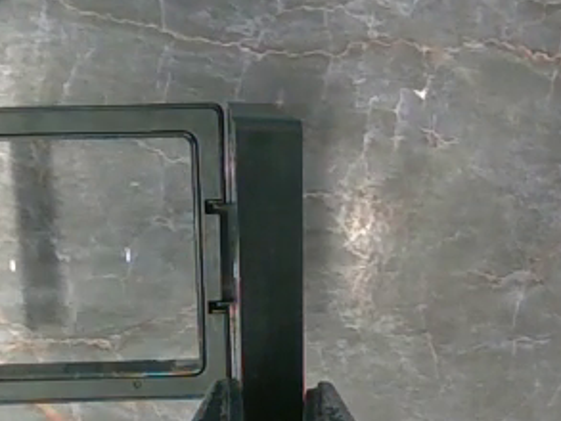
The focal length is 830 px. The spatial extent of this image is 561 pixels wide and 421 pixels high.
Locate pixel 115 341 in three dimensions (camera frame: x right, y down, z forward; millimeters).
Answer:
(-46, 37, 230)

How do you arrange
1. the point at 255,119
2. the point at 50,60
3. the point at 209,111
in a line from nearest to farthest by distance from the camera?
the point at 255,119 → the point at 209,111 → the point at 50,60

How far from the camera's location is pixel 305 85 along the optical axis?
22.2cm

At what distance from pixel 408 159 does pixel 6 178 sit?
0.353 ft

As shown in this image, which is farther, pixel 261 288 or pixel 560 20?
pixel 560 20

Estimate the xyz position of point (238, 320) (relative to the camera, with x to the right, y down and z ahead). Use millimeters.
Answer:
(-6, 17, 128)

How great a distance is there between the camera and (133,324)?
22.9cm

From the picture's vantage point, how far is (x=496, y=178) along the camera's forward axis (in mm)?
226

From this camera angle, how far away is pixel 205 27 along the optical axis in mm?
220

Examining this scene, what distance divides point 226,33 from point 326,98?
1.21 inches

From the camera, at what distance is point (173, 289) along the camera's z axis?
0.228 m

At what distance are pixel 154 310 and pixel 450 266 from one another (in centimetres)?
8.3

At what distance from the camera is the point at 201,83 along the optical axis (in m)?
0.222

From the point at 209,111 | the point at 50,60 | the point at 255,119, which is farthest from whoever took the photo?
the point at 50,60

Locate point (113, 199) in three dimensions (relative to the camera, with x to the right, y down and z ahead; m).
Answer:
(-0.045, -0.002, 0.225)

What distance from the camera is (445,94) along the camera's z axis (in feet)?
0.732

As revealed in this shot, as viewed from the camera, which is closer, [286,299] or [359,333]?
[286,299]

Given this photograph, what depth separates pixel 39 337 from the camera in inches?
9.03

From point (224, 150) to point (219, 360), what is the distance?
0.163 ft

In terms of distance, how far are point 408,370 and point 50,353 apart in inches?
3.98

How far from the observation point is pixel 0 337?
9.02 inches

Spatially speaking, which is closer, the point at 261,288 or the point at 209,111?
the point at 261,288
